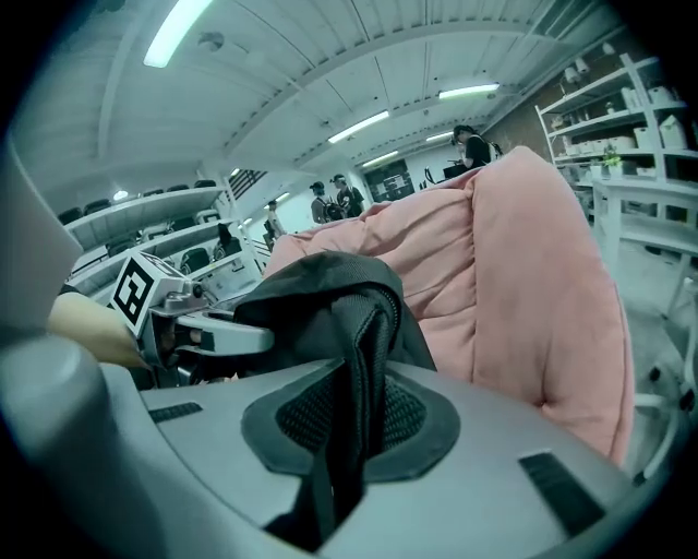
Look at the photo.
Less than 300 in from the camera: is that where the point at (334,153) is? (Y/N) Y
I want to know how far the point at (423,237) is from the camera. 256 mm
